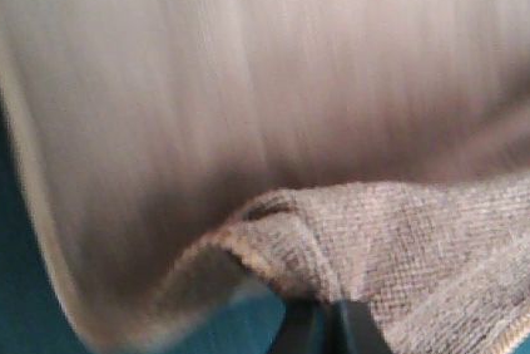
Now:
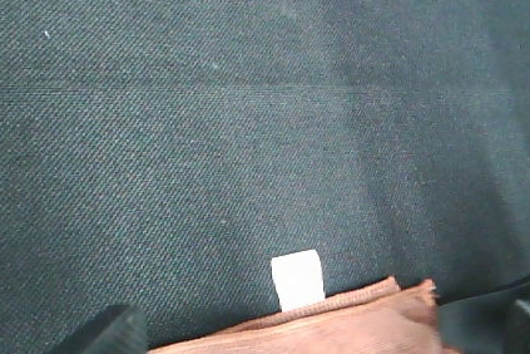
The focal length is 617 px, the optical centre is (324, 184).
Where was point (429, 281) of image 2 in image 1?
out of view
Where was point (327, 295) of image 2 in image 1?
out of view
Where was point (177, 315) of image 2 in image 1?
out of view
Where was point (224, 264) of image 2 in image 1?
out of view
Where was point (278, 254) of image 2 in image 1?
out of view
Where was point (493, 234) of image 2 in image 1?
out of view
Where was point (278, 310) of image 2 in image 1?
out of view
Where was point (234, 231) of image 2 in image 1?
out of view
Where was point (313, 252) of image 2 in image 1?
out of view
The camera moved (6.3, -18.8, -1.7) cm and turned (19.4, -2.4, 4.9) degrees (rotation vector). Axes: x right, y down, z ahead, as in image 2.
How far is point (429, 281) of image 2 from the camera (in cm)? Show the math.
Match in image 1: out of view, so can't triangulate
Depth by eye ≈ 36.6 cm
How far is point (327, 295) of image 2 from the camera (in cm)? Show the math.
Match in image 1: out of view, so can't triangulate
Depth by eye ≈ 32.6 cm
